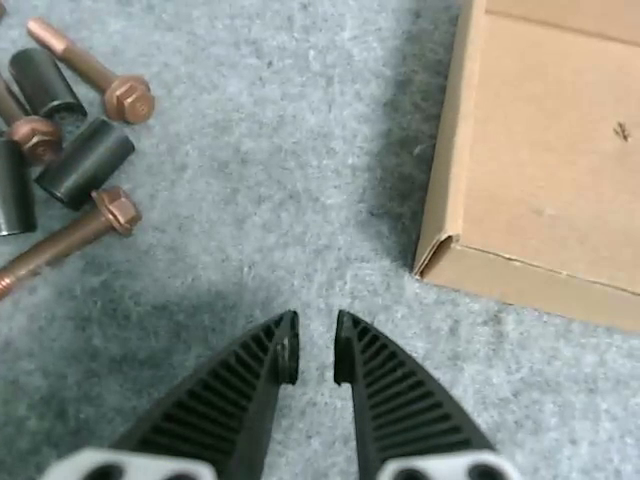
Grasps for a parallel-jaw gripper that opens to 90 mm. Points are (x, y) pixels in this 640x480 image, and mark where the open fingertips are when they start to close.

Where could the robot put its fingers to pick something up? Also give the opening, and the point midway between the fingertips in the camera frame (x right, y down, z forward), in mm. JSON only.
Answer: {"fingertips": [[106, 85], [163, 131]], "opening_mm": 34, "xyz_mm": [-80, -54, 185]}

